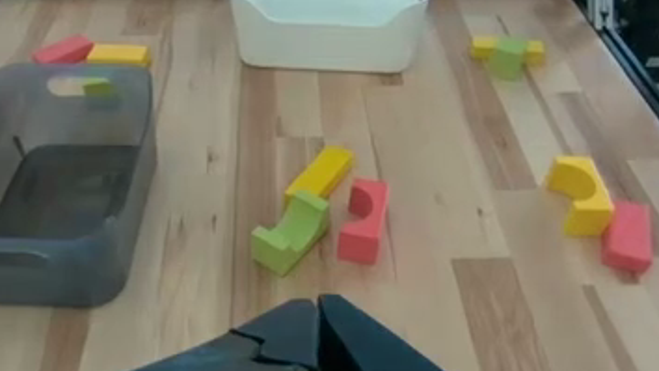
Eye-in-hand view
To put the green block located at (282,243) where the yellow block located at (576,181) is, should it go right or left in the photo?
Right
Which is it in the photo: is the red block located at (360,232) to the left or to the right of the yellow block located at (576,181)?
Left
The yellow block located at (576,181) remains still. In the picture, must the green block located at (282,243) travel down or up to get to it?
Up
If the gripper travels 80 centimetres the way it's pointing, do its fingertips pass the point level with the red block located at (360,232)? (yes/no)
Yes
